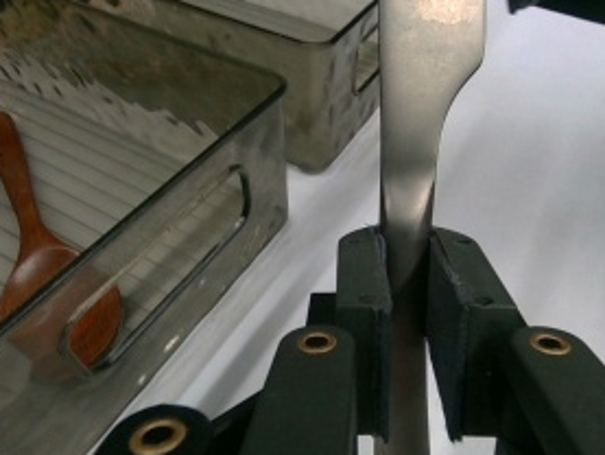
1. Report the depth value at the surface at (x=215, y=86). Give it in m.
Roughly 0.213m
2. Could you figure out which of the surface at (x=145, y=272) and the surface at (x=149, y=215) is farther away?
The surface at (x=145, y=272)
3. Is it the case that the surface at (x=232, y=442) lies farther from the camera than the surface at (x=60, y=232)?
No
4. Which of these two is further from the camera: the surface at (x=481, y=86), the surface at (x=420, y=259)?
The surface at (x=481, y=86)
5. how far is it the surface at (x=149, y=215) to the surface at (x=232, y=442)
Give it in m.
Roughly 0.096m
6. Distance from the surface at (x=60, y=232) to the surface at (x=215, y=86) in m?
Roughly 0.103m
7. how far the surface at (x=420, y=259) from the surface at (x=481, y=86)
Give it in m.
Roughly 0.254m
